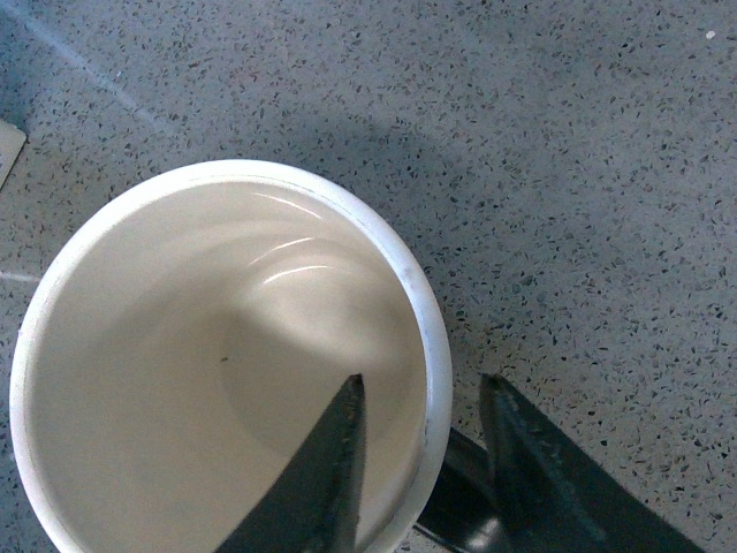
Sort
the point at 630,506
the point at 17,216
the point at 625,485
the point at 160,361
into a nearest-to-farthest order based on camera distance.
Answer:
1. the point at 630,506
2. the point at 160,361
3. the point at 625,485
4. the point at 17,216

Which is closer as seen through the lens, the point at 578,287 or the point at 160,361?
the point at 160,361

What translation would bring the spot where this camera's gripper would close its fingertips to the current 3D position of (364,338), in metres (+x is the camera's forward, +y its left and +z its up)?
(0.070, 0.010, 0.002)

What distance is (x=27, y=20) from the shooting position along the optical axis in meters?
0.216

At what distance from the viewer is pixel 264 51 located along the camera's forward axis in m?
0.200

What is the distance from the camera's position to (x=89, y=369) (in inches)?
4.45

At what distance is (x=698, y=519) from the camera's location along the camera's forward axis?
15.7 cm

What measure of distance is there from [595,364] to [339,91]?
5.88 inches

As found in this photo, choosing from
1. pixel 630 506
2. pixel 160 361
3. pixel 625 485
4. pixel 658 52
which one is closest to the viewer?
pixel 630 506

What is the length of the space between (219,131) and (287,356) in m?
0.102

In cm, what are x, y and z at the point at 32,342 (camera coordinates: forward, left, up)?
(9.9, 7.3, -1.3)

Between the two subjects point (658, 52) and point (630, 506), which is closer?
point (630, 506)

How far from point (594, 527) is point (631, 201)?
0.149 metres

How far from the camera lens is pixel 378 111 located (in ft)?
0.627

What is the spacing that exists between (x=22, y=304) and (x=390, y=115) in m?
0.177

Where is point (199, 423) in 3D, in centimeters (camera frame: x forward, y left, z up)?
(14.8, 5.5, -4.6)

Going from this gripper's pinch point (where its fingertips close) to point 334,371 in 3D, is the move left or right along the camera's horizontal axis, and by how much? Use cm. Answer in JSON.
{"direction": "left", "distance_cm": 2.1}

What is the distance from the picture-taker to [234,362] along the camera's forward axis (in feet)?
0.554

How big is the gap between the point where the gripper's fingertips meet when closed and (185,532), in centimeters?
6.6

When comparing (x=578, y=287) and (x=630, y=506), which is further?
(x=578, y=287)

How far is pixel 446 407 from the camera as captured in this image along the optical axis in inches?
3.66

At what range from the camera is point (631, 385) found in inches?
6.50

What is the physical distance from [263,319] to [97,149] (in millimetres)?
114

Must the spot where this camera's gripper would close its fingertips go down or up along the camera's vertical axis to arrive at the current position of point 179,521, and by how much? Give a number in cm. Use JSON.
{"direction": "down", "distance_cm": 3.7}

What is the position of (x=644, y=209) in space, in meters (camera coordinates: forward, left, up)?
(0.173, -0.105, 0.028)

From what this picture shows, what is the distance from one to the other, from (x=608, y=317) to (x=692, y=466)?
0.058 meters

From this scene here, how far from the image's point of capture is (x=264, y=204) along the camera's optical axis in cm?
11.0
